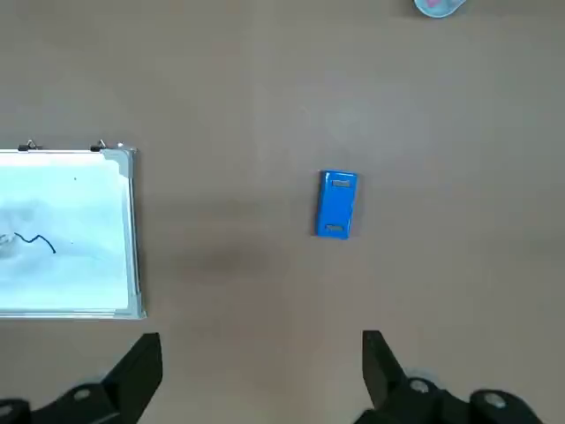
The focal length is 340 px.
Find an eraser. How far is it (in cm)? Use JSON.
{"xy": [337, 205], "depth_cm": 54.9}
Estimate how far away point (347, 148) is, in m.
0.57
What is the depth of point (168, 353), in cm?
62.8
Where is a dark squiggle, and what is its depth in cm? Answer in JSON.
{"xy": [33, 239], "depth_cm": 58.5}
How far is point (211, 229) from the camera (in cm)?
59.1
